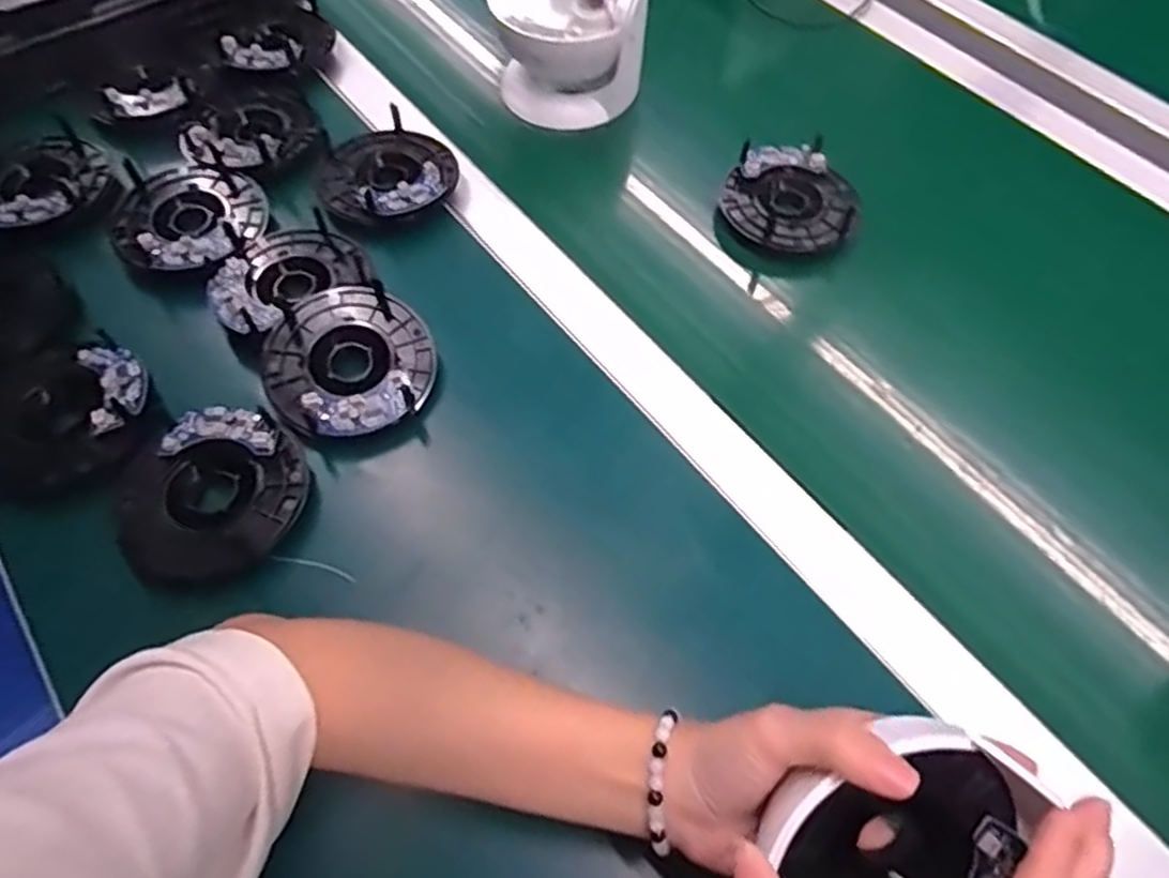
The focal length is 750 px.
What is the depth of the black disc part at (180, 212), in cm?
52.6
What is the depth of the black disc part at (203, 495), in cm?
41.4
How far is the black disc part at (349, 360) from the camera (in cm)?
46.8
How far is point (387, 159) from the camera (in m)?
0.55
